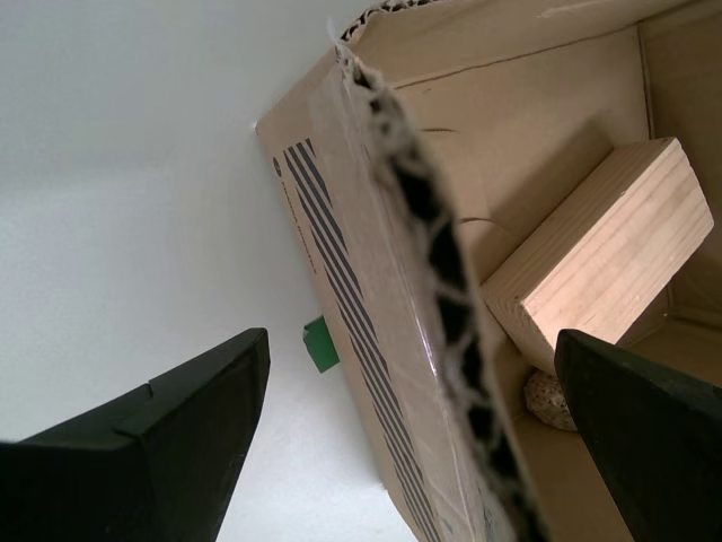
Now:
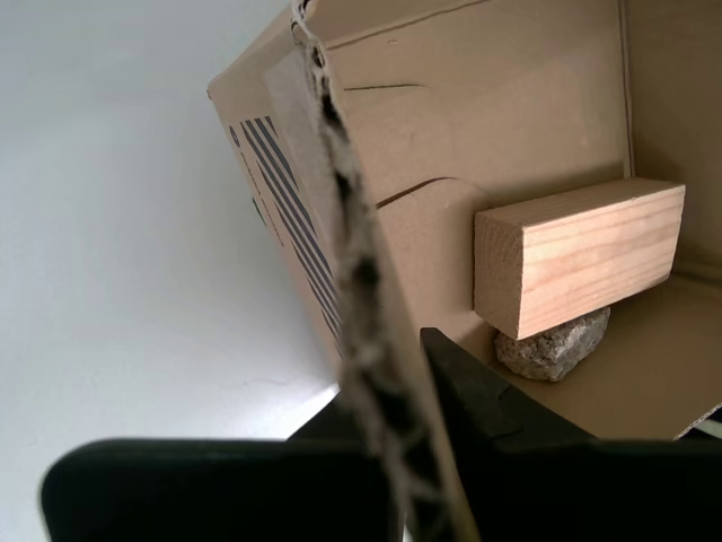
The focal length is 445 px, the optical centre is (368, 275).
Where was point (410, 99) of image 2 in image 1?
[438, 148]
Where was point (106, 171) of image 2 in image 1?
[170, 196]
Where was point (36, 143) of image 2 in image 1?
[118, 170]
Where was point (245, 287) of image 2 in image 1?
[279, 310]
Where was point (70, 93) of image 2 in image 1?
[150, 131]
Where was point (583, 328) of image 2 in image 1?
hidden
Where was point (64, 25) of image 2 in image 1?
[154, 80]
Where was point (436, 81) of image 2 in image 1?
[462, 133]
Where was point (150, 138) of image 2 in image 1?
[209, 170]
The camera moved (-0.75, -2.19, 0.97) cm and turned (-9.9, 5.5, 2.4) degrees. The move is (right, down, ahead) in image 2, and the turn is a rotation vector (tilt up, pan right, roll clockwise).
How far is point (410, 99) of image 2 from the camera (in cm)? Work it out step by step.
Match in image 1: (438, 148)
Lens distortion: small
Without the rotation = (438, 148) rotated by (9.9, -5.5, -2.4) degrees = (391, 59)
Shift in y = 59 − 99 = -40 px
Pixels from centre = 59 − 275 = -216 px
Depth = (focal length × move down − pixels from centre × move ahead) ÷ shift = (445 × (-2.19) − (-216) × 0.97) ÷ (-40) = (-974.55 − (-209.52)) ÷ (-40) = -765.03 ÷ (-40) = 19.1 cm
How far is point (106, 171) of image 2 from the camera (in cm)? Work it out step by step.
Match in image 1: (170, 196)
Lens distortion: small
Without the rotation = (170, 196) rotated by (9.9, -5.5, -2.4) degrees = (100, 117)
Shift in y = 117 − 171 = -54 px
Pixels from centre = 117 − 275 = -158 px
Depth = (focal length × move down − pixels from centre × move ahead) ÷ shift = (445 × (-2.19) − (-158) × 0.97) ÷ (-54) = (-974.55 − (-153.26)) ÷ (-54) = -821.29 ÷ (-54) = 15.2 cm
